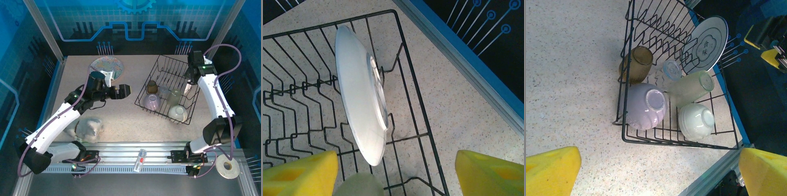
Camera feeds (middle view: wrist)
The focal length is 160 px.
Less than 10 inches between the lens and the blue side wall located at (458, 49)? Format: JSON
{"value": false}
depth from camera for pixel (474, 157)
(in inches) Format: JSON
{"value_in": 3.1}
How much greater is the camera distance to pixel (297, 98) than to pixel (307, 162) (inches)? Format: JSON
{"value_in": 10.5}
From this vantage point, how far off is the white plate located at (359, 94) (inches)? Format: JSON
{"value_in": 6.2}
